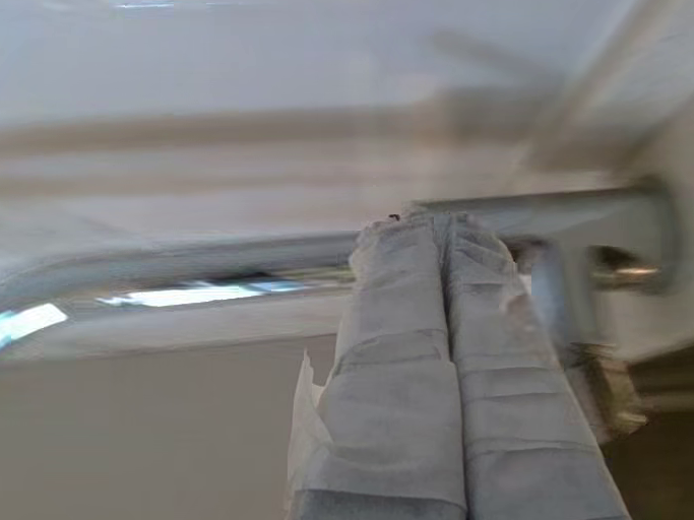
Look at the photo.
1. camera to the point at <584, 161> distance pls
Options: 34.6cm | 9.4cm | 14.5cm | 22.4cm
34.6cm
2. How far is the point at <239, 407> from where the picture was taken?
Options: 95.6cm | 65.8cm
65.8cm
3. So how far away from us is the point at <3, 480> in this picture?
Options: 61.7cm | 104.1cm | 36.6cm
61.7cm
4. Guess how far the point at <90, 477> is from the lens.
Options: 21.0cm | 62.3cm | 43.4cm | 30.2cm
62.3cm
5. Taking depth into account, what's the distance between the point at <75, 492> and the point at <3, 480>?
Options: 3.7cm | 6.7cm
6.7cm
